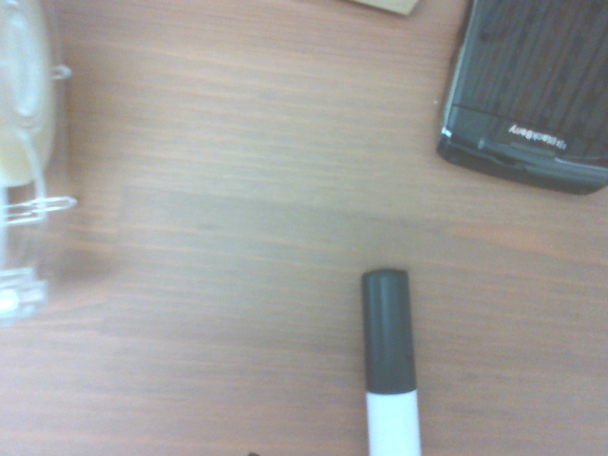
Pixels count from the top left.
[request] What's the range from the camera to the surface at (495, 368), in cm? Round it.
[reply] 20 centimeters
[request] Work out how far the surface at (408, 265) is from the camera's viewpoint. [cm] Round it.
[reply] 20 centimeters
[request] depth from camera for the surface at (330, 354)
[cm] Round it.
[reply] 19 centimeters
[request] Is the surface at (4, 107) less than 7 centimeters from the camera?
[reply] No
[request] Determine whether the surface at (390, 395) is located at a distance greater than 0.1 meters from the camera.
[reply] Yes
